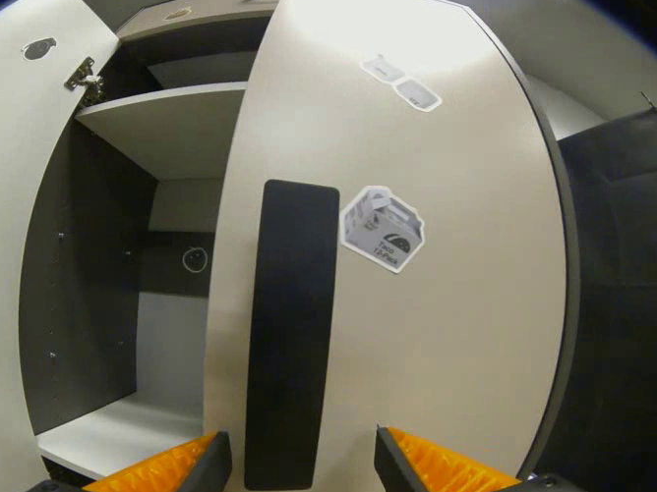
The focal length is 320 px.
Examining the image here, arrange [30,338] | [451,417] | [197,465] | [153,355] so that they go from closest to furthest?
[197,465] < [451,417] < [30,338] < [153,355]

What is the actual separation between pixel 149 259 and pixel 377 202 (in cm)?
47.1

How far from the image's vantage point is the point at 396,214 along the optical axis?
0.551 feet

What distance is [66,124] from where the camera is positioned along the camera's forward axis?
9.99 inches

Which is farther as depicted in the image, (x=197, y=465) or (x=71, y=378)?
(x=71, y=378)

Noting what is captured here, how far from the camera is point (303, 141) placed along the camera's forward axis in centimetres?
16.7

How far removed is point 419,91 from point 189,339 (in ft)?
1.663

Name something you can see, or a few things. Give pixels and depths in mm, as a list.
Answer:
- cabinet (176,129): 356 mm

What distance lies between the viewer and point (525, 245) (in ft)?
0.603

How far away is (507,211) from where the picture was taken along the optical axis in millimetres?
185

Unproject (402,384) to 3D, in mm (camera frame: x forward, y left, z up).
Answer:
(151, -42, -83)

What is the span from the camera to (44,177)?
23.6 centimetres

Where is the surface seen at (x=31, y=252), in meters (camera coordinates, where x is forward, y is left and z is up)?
(0.226, 0.315, 0.010)

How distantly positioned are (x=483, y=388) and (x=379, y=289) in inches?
4.01

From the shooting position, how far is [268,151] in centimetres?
16.2

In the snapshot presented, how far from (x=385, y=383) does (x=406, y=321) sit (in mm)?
39

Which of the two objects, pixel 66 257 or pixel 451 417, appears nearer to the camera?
pixel 451 417

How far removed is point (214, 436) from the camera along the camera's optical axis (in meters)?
0.118
